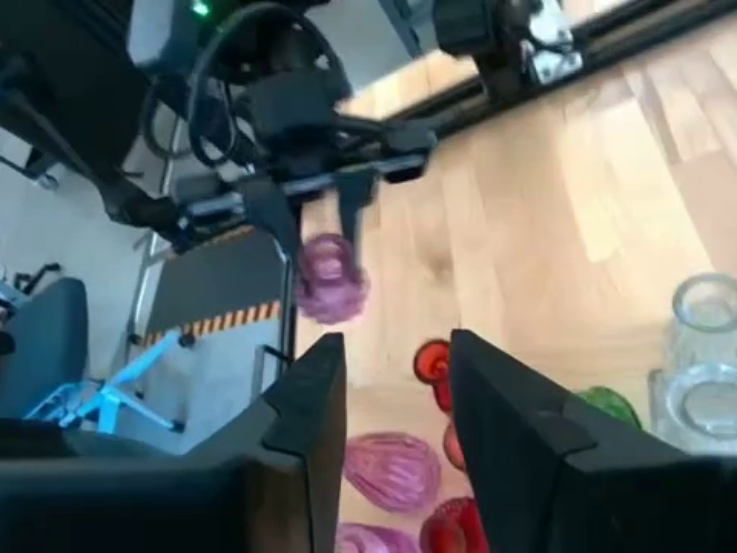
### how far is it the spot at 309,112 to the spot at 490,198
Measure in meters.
I get 0.365 m.

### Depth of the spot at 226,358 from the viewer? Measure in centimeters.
The spot at 226,358 sits about 186.9 cm away.

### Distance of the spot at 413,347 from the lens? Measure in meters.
0.573 m.

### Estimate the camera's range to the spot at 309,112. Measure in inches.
Close to 11.6 in.

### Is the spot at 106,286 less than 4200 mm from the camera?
yes

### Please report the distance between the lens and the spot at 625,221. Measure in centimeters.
That's 51.3 cm.

